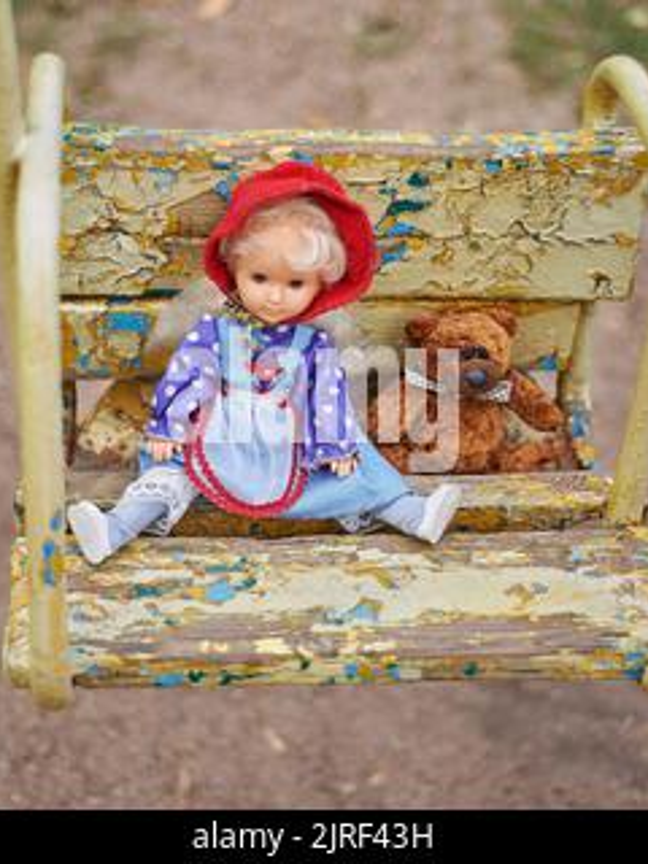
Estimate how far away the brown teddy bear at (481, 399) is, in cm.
209.6
